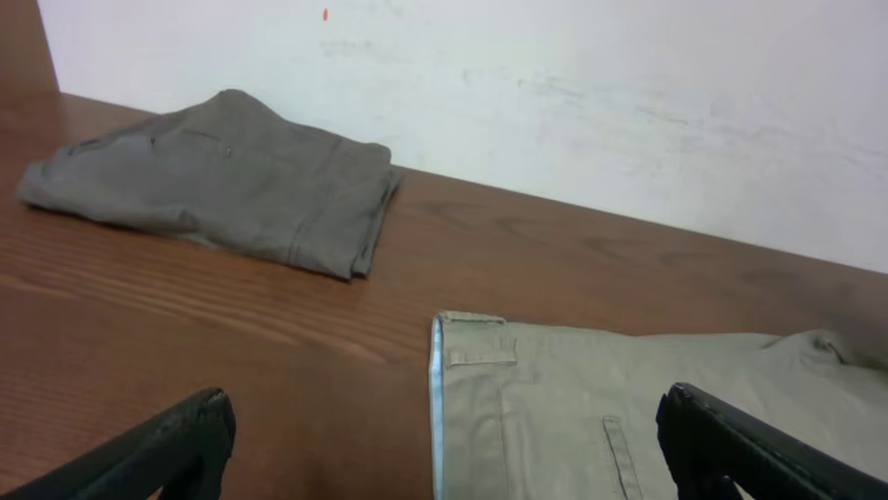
Straight-line range from the fingertips to the khaki cloth located at (550, 389): 25.2 cm.
